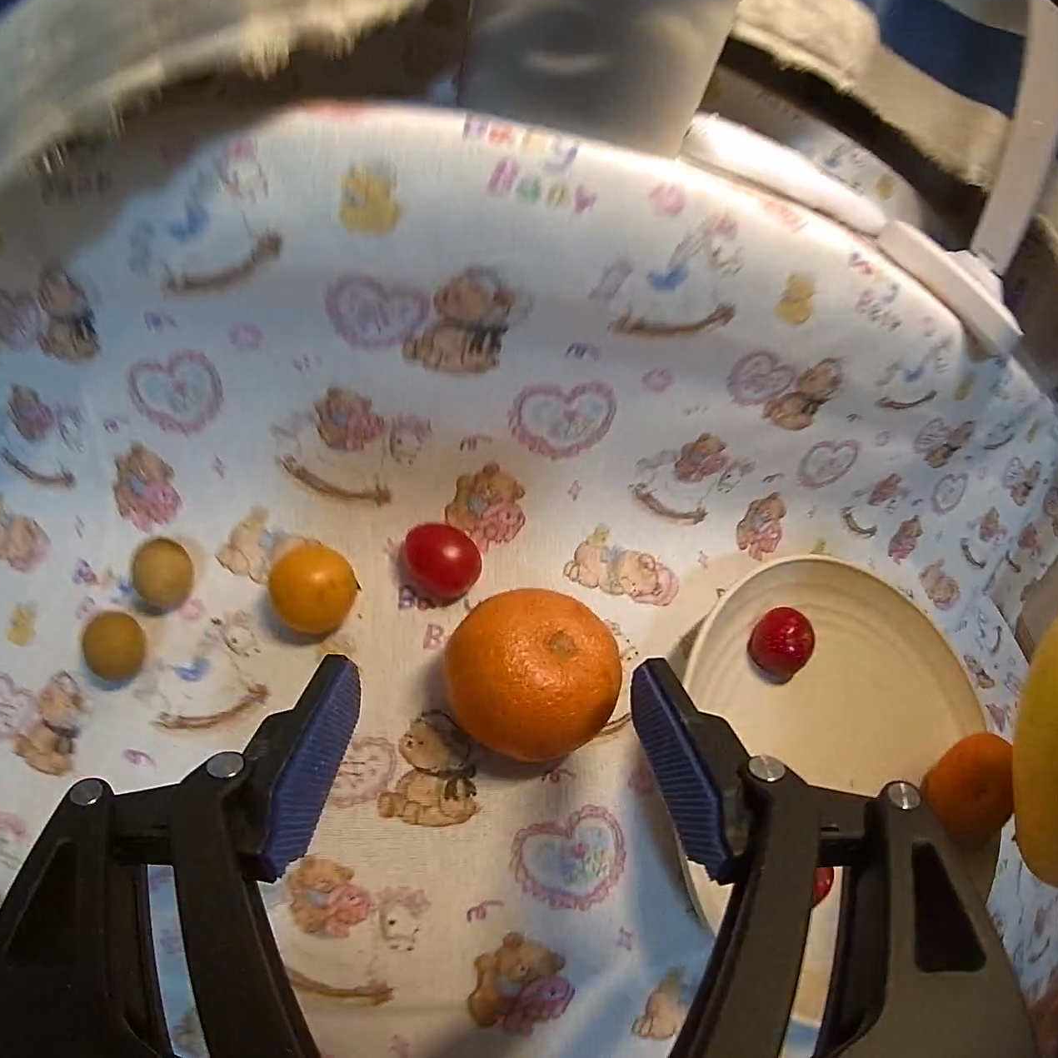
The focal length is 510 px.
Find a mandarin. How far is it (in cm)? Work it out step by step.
Pixel: (533, 673)
Edges: (451, 634), (611, 714)
Apparent span = √((611 − 451)² + (714 − 634)²) = 179 px
Real span ≈ 4.8 cm
Depth = focal length × real span / apparent span = 510 × 4.8 / 179 = 13.7 cm
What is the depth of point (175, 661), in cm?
14.2
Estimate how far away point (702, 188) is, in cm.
11.2
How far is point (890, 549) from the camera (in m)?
0.243
